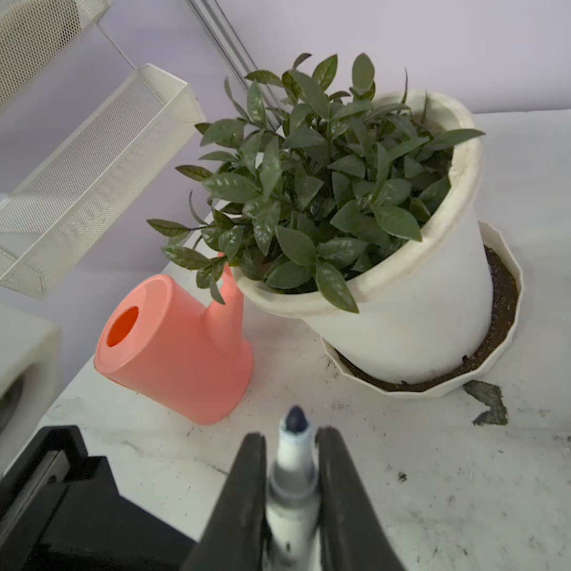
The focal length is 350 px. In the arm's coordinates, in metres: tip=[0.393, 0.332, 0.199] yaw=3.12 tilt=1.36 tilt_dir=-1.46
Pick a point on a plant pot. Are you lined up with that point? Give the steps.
Plant pot: at (425, 295)
Spot straight below the gripper: (455, 566)
Error right in the image: about 0.043 m (measured in the arm's xy plane; from this camera angle, the point appears left of the landing spot)
Error up in the image: about 0.088 m
Image right, in the arm's axes = (cos(yaw), sin(yaw)) = (cos(3.12), sin(3.12)) = (-1.000, 0.022)
Image up, in the arm's axes = (-sin(yaw), cos(yaw)) = (-0.022, -1.000)
Move = error right * image right + error up * image up = 0.043 * (-1.000, 0.022) + 0.088 * (-0.022, -1.000) = (-0.045, -0.087) m
Target = tip + move = (0.393, 0.332) + (-0.045, -0.087) = (0.348, 0.245) m
Distance to move = sqrt((-0.045)^2 + (-0.087)^2) = 0.098 m
Lined up (within 0.02 m)? 0.098 >= 0.02, so no
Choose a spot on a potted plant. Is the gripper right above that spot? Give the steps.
Potted plant: at (341, 227)
Spot straight below the gripper: (455, 566)
Error right in the image: about 0.023 m (measured in the arm's xy plane; from this camera angle, the point appears left of the landing spot)
Error up in the image: about 0.090 m
Image right, in the arm's axes = (cos(yaw), sin(yaw)) = (cos(3.12), sin(3.12)) = (-1.000, 0.022)
Image up, in the arm's axes = (-sin(yaw), cos(yaw)) = (-0.022, -1.000)
Move = error right * image right + error up * image up = 0.023 * (-1.000, 0.022) + 0.090 * (-0.022, -1.000) = (-0.025, -0.089) m
Target = tip + move = (0.393, 0.332) + (-0.025, -0.089) = (0.368, 0.243) m
Distance to move = sqrt((-0.025)^2 + (-0.089)^2) = 0.092 m
Lined up (within 0.02 m)? 0.092 >= 0.02, so no
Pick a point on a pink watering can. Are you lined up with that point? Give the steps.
Pink watering can: at (174, 350)
Spot straight below the gripper: (455, 566)
Error right in the image: about -0.160 m
Error up in the image: about 0.135 m
Image right, in the arm's axes = (cos(yaw), sin(yaw)) = (cos(3.12), sin(3.12)) = (-1.000, 0.022)
Image up, in the arm's axes = (-sin(yaw), cos(yaw)) = (-0.022, -1.000)
Move = error right * image right + error up * image up = -0.160 * (-1.000, 0.022) + 0.135 * (-0.022, -1.000) = (0.157, -0.139) m
Target = tip + move = (0.393, 0.332) + (0.157, -0.139) = (0.550, 0.193) m
Distance to move = sqrt(0.157^2 + (-0.139)^2) = 0.210 m
Lined up (within 0.02 m)? 0.210 >= 0.02, so no
